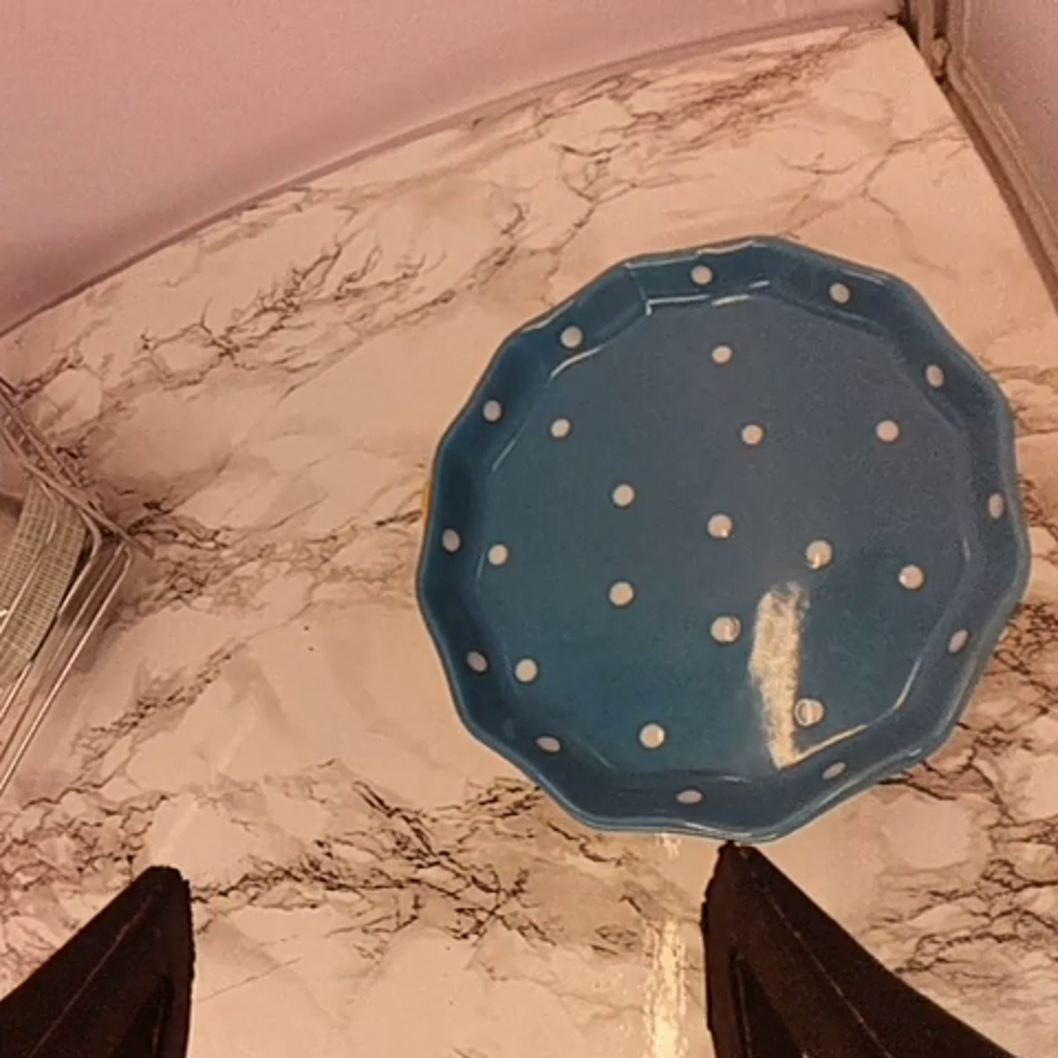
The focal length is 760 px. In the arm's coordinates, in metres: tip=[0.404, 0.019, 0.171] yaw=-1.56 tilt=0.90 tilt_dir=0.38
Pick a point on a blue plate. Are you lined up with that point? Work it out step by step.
Blue plate: at (724, 574)
Where the gripper would land if it went straight down: (645, 837)
Error right in the picture ≈ 0.036 m
Error up in the picture ≈ 0.079 m
Picture right, in the arm's axes = (cos(yaw), sin(yaw)) = (cos(-1.56), sin(-1.56)) = (0.011, -1.000)
Picture up, in the arm's axes = (-sin(yaw), cos(yaw)) = (1.000, 0.011)
Move = error right × picture right + error up × picture up = 0.036 × (0.011, -1.000) + 0.079 × (1.000, 0.011) = (0.079, -0.035) m
Goal = tip + move = (0.404, 0.019) + (0.079, -0.035) = (0.483, -0.016) m
Distance to move = √(0.079² + (-0.035)²) = 0.086 m
Lined up (within 0.02 m)? 0.086 ≥ 0.02, so no
